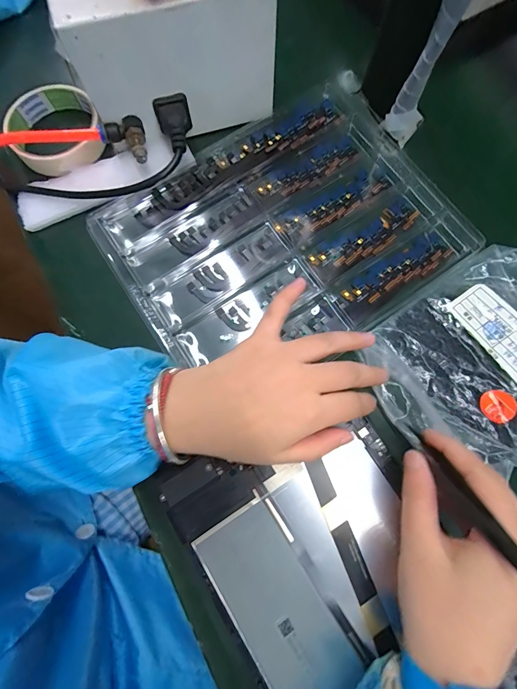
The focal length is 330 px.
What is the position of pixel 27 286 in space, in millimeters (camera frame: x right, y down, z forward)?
(-513, -129, 725)

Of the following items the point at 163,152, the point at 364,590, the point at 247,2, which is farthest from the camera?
the point at 163,152

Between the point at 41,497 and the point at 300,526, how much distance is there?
307 millimetres

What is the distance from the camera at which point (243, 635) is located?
0.204 m

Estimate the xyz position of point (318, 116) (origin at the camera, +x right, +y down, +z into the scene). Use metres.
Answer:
(0.057, -0.218, 0.311)

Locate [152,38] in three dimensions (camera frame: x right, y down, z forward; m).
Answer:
(-0.076, -0.219, 0.234)

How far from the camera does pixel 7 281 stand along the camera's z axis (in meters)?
0.693

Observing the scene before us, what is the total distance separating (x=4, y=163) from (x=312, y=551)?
41.9cm

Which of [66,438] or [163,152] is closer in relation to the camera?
[66,438]

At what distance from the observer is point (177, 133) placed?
0.901 ft

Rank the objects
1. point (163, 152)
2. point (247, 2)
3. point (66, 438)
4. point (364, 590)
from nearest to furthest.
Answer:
point (66, 438) < point (364, 590) < point (247, 2) < point (163, 152)

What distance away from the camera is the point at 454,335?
0.858ft

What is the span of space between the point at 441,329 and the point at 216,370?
0.186 metres

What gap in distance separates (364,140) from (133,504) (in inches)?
19.48

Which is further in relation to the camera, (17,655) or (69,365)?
(17,655)

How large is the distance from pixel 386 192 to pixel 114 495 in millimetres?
459

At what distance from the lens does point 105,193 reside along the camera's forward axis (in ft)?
0.928

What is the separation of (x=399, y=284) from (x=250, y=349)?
154 mm

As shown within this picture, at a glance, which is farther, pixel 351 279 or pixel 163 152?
pixel 163 152

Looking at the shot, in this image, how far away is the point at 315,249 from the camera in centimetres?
28.3

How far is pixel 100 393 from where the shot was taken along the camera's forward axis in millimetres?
190

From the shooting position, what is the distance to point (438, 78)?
387 millimetres

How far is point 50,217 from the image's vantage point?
293 millimetres
